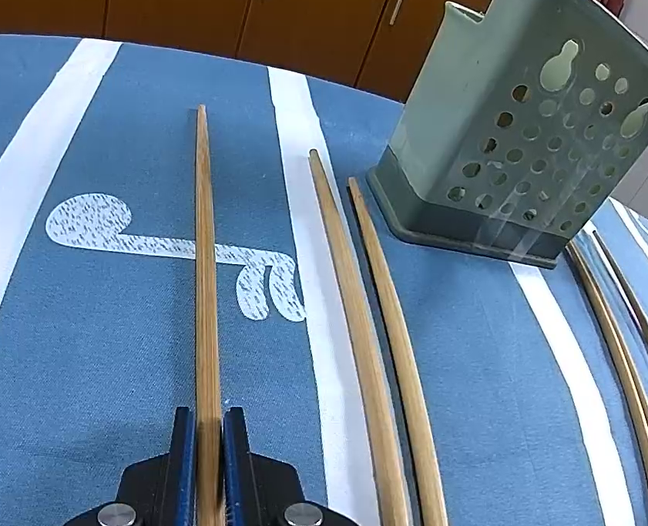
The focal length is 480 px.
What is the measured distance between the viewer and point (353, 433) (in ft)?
0.469

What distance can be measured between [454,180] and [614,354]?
14.5cm

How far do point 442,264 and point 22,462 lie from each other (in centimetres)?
19.5

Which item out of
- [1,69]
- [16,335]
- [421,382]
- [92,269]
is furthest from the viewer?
[1,69]

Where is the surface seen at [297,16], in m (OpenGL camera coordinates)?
(-0.041, 0.694, -1.219)

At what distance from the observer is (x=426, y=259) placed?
0.742 feet

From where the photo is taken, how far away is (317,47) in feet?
4.277

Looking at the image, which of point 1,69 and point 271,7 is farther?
point 271,7

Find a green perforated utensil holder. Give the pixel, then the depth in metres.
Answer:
(527,135), 0.198 metres

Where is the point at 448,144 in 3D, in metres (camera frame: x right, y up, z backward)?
(0.056, 0.051, -0.199)

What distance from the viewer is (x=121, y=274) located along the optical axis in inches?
5.95

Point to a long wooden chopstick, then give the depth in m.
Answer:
(206, 266), 0.161 m

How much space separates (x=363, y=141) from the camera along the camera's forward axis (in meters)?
0.289

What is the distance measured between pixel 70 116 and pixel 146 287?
0.119 m

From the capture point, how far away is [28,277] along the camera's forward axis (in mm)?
135

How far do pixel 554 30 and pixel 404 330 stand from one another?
134mm

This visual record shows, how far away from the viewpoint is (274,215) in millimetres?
205

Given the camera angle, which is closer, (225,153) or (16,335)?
(16,335)

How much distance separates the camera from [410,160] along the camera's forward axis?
225 mm
